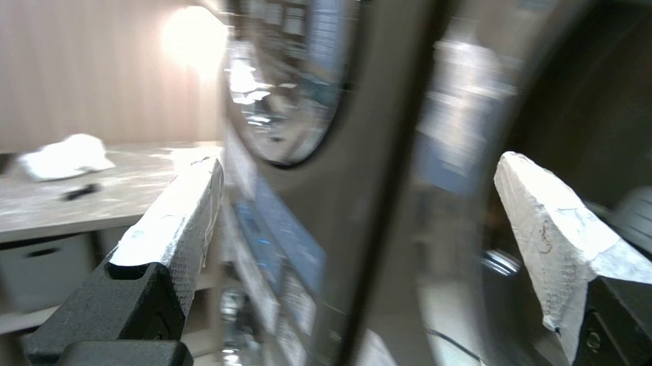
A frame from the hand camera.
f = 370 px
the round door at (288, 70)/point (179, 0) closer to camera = the round door at (288, 70)
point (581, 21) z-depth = 0.6 ft
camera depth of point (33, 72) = 4.1 ft
